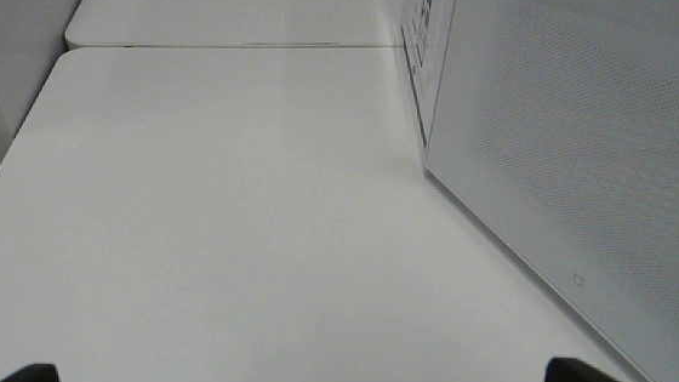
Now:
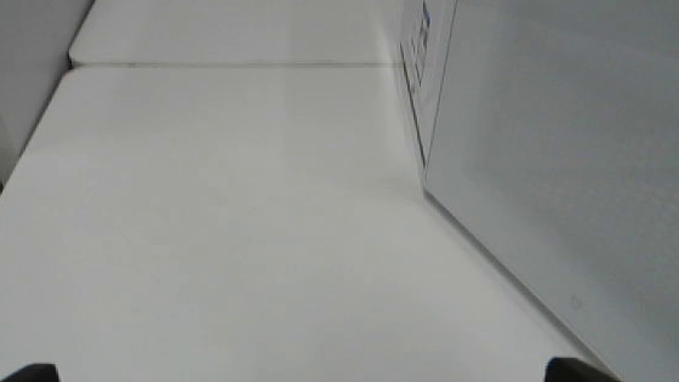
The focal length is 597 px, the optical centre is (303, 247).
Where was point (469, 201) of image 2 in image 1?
[470, 184]
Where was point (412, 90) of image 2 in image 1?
[413, 71]
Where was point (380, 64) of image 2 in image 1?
[380, 45]
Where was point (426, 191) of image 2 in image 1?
[426, 170]
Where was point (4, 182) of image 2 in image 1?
out of view
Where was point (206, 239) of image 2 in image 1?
[205, 222]
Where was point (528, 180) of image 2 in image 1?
[529, 161]
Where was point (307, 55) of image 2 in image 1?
[306, 36]
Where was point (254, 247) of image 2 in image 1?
[252, 230]
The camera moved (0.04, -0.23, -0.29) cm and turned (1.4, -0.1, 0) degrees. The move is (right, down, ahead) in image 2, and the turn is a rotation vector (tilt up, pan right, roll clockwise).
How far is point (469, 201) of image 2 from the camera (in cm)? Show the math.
Match in image 1: (470, 184)
Lens distortion: small
Corrected for the turn = (470, 184) rotated by (-1.4, 0.1, 0) degrees = (471, 199)
Disparity in x = 471 - 469 = 2 px, too small to triangulate
Depth ≈ 48.3 cm
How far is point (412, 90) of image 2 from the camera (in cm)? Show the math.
Match in image 1: (413, 71)
Lens distortion: small
Corrected for the turn = (413, 71) rotated by (-1.4, 0.1, 0) degrees = (413, 87)
Disparity in y = 87 - 90 = -3 px, too small to triangulate
Depth ≈ 62.3 cm
